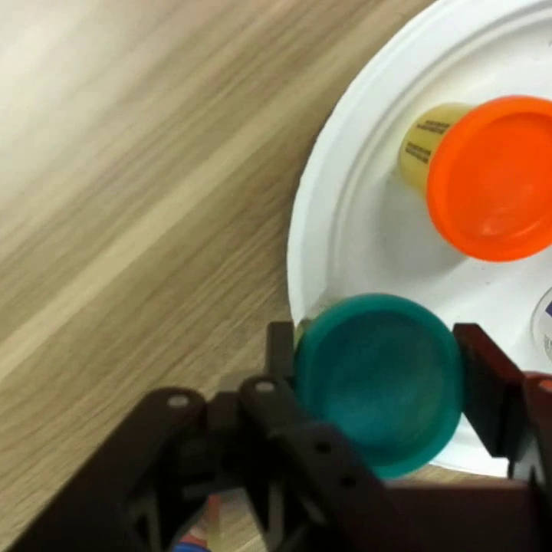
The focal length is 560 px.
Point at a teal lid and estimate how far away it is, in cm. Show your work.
Position in the image: (377, 361)
Opposite edges: (318, 315), (451, 435)
Size in pixels = √((451 - 318)² + (435 - 315)²) = 179 px
Physical size ≈ 4.9 cm
Depth = focal length × physical size / size in pixels = 560 × 4.9 / 179 = 15.3 cm
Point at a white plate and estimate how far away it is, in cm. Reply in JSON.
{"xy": [479, 50], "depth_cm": 20.1}
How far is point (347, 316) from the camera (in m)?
0.16
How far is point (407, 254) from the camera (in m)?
0.24
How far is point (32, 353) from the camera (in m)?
0.25
